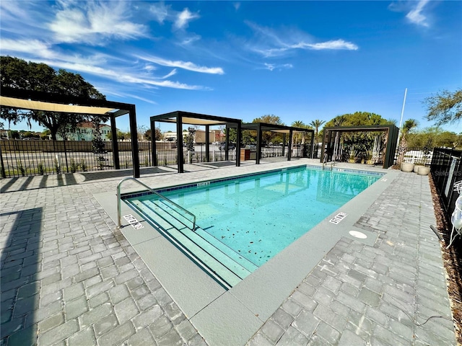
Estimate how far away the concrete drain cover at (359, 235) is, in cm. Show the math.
Opposite edges: (348, 232), (367, 237)
Physical size ≈ 37.6 cm
Apparent size = √((367 − 348)² + (237 − 232)²) = 20 px
Focal length ≈ 190 px
Distance from the camera = focal length × physical size ÷ apparent size = 190 × 37.6 ÷ 20 = 357.2 cm
